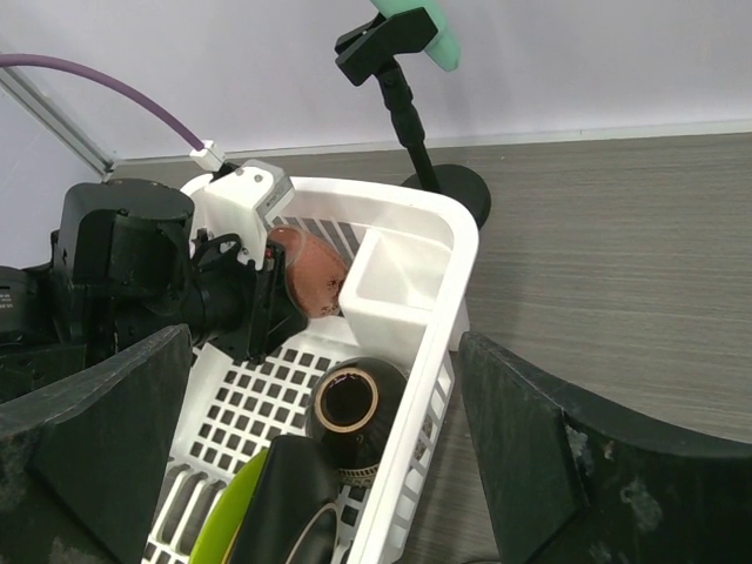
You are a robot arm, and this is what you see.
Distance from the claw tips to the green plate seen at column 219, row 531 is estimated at 10 inches.
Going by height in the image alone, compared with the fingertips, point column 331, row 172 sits higher.
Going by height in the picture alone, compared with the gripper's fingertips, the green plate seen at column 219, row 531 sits lower.
